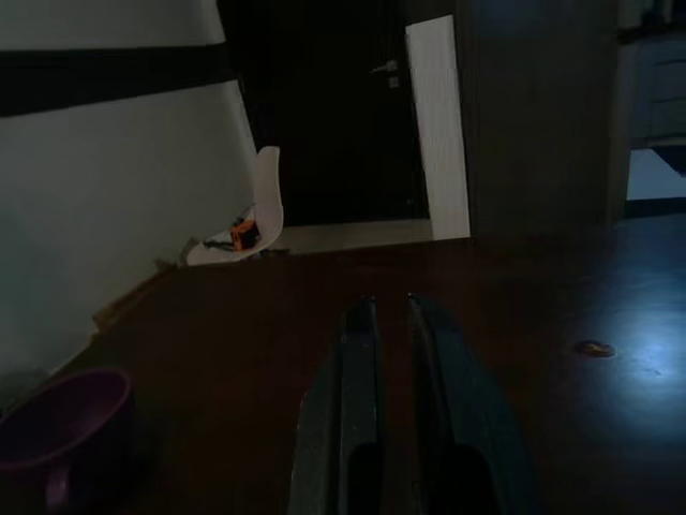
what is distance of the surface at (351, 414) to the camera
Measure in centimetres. 6.9cm
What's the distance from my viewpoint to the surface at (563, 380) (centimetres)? 33.0cm
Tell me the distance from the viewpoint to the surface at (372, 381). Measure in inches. 2.9in
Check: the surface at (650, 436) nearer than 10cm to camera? no
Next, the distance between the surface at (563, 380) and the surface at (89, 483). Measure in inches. 13.5in
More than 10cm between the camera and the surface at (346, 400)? no
